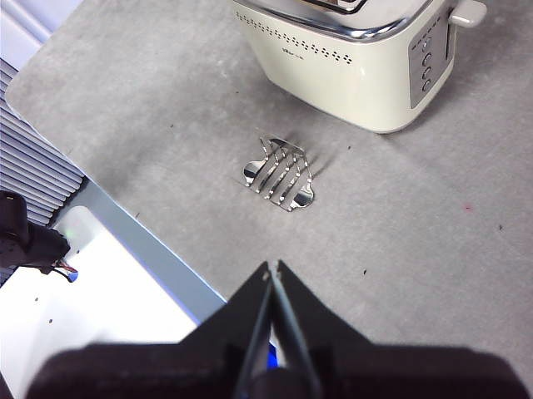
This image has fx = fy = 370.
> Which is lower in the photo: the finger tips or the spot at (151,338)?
The spot at (151,338)
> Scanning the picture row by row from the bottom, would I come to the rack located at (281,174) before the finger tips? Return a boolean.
False
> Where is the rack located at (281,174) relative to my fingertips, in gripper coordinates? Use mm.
12 to the right / 82 down / 383 forward
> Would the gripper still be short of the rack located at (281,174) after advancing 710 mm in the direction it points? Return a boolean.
False
